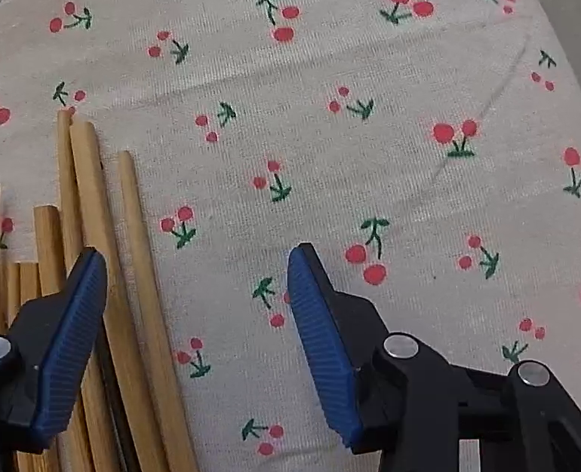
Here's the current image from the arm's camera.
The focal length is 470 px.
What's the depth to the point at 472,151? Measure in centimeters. 12.7
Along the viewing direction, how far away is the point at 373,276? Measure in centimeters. 12.7
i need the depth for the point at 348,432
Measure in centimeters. 7.6
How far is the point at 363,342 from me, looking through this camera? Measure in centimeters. 8.9
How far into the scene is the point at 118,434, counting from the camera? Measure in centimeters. 12.9
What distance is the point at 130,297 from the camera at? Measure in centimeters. 13.3
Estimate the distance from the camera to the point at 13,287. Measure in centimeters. 13.2
